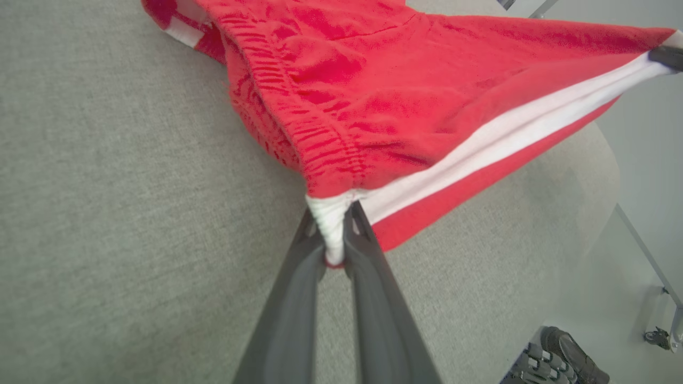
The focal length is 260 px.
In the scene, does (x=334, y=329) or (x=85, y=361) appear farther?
(x=334, y=329)

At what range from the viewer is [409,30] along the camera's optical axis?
0.24 metres

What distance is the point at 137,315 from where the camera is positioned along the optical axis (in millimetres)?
108

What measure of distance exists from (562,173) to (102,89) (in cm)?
41.9

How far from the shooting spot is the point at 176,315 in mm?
113

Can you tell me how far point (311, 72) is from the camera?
0.555ft

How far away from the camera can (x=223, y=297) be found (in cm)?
12.2

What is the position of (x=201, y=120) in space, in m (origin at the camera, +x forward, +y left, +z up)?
(0.148, 0.079, 0.037)

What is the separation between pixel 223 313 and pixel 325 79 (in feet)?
0.50

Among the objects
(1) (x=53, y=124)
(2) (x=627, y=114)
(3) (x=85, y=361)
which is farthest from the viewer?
(2) (x=627, y=114)

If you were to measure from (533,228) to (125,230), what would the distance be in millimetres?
304

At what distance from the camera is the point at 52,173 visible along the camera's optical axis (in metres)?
0.11

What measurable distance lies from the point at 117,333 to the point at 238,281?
0.167ft

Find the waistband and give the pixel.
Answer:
[298,127]

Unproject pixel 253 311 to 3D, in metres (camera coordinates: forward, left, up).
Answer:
(0.125, 0.042, -0.062)

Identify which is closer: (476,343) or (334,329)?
(334,329)

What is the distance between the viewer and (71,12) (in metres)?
0.15

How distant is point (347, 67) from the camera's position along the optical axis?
18.8 centimetres
